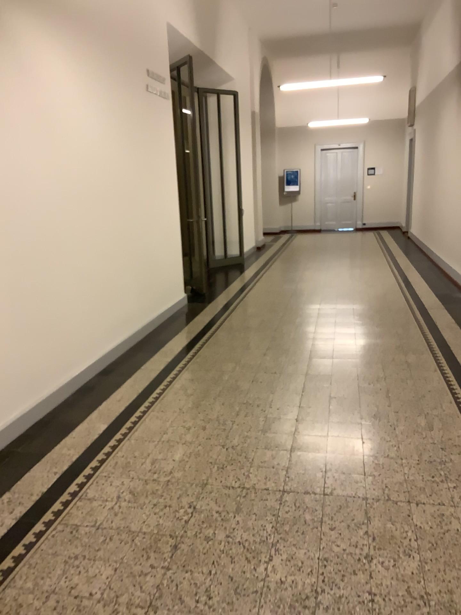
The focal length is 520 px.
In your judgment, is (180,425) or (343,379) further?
(343,379)

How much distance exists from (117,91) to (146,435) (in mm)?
3200

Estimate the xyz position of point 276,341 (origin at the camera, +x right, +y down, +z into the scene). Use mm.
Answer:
(445, 385, 4926)

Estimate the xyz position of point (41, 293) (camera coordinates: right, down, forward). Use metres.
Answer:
(-1.30, -0.05, 3.55)

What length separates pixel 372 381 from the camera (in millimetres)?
3869

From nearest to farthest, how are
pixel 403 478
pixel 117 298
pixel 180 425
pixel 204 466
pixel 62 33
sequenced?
pixel 403 478
pixel 204 466
pixel 180 425
pixel 62 33
pixel 117 298

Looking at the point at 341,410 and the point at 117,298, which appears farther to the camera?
the point at 117,298

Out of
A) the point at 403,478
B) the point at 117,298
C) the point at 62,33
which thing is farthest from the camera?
the point at 117,298

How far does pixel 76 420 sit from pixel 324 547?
192cm

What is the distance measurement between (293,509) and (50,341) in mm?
2121

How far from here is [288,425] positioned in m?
3.26

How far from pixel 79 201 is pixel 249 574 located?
3040 millimetres

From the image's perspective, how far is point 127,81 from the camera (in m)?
4.95

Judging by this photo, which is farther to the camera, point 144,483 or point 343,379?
point 343,379

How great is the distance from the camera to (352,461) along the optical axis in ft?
9.20

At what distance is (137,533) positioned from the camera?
2303 millimetres

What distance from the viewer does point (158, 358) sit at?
4.57m

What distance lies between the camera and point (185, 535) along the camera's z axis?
2.27 m

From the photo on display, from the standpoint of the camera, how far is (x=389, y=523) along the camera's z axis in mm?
2291

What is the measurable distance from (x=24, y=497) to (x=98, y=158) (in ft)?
9.30

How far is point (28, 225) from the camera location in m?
3.42

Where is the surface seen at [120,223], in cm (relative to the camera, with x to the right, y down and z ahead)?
(-102, -72, 482)

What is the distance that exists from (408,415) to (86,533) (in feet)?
6.78
